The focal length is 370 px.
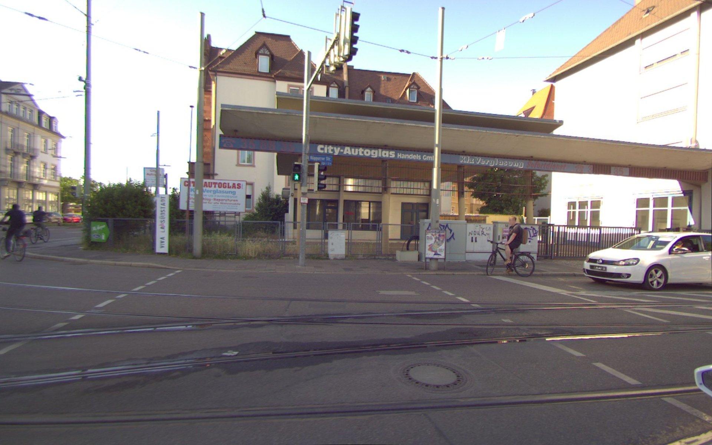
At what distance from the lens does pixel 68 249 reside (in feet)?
40.2

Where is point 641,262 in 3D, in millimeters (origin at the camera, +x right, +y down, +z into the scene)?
(7037, 899, 9095)

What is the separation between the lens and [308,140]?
544 inches

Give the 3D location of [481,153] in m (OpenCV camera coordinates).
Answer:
(5.14, -2.89, 15.36)

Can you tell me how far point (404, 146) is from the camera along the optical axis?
48.0 ft

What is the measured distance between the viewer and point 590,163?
16.7 m

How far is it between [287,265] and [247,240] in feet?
10.1

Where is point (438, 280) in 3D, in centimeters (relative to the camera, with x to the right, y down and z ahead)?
(192, 130, 882)

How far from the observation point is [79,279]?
747 centimetres

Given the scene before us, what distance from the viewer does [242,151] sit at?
31953 millimetres

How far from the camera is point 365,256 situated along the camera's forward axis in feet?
42.9

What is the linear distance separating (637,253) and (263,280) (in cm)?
918

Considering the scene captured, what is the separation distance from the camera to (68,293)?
6060 mm

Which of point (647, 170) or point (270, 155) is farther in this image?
point (270, 155)

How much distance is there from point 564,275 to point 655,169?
1136cm

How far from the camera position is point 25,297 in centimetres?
586

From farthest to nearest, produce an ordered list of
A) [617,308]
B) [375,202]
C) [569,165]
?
[375,202]
[569,165]
[617,308]

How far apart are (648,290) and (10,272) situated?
46.2ft

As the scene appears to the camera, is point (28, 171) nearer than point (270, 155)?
No

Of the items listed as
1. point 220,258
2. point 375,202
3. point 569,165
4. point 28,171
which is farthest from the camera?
point 28,171

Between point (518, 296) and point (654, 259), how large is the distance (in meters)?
4.97

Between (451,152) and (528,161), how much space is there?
3673mm

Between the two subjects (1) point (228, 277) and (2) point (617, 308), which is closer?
(2) point (617, 308)
